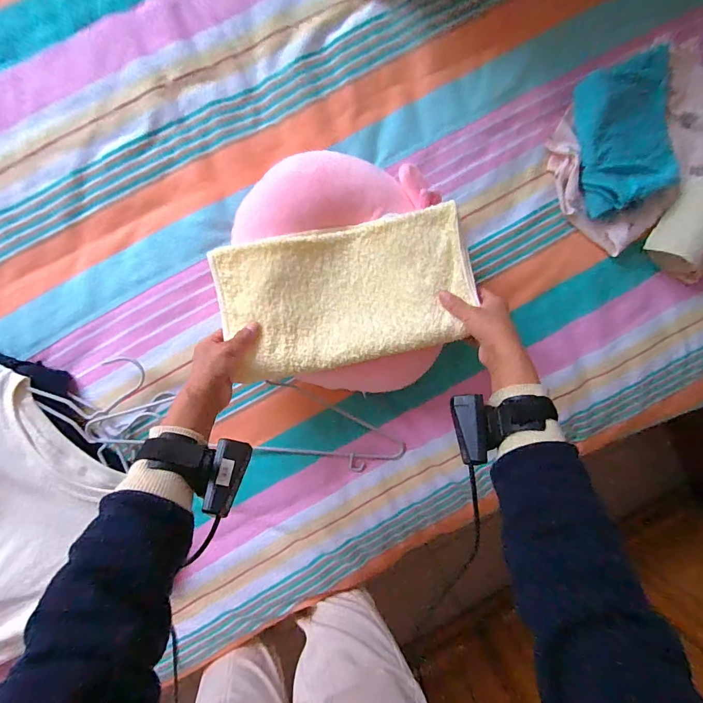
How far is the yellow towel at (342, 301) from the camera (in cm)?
48.8
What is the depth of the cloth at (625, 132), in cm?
54.6
